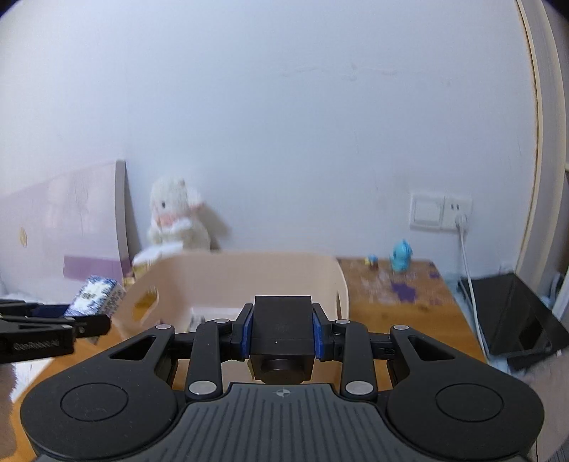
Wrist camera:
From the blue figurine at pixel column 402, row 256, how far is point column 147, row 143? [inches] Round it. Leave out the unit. 29
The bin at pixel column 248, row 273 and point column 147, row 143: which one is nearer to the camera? bin at pixel column 248, row 273
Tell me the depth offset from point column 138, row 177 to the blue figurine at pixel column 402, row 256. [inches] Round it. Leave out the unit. -4
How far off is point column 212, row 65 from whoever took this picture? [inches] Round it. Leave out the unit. 21
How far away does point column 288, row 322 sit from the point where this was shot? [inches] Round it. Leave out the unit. 5
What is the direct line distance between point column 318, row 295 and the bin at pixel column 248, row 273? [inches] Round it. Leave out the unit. 5
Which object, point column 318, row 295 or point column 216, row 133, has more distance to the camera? point column 216, row 133
